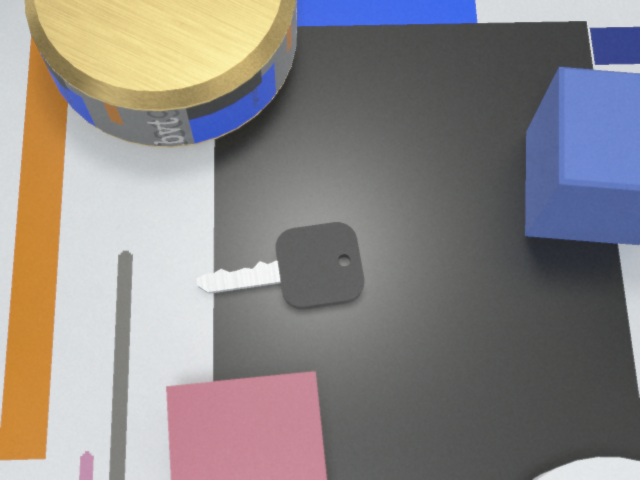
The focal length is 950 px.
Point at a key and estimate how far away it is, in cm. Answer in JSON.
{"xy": [303, 268], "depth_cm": 29.9}
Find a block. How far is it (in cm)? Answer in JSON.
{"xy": [585, 158], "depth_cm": 26.6}
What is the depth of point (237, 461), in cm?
25.5
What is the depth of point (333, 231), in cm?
30.3
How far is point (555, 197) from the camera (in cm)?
27.4
